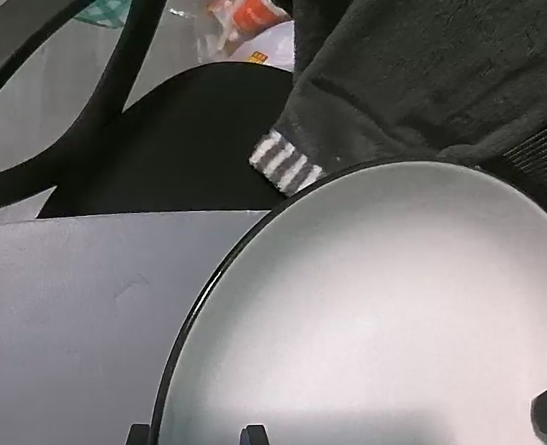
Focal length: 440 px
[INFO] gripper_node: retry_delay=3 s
### Figure out whether the point located at (199, 140) or the dark grey fleece garment located at (451, 3) is nearer the camera. Use a full sentence.
Looking at the dark grey fleece garment located at (451, 3) and the point located at (199, 140), what sits nearer the lens is the dark grey fleece garment.

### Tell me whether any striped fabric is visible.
Yes, there is striped fabric in view.

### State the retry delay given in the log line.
3 s

### Is the distance from the camera to the point at (160, 32) smaller than the distance from the camera to the point at (58, 117)?
no

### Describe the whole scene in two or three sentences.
A large round pale object with a dark rim fills the lower right, over a plain grey surface. Behind it are a black chair and a dark grey fabric item with a striped edge. Some plastic bags, one with orange on it, are visible at the top.

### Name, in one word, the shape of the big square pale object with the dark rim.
Round

### Roughly how far is the point located at (199, 140) from the point at (221, 419) in the actual scene? No need to be exact. Use a full sentence.
A straight line from the point located at (199, 140) to the point at (221, 419) would be 13 in long.

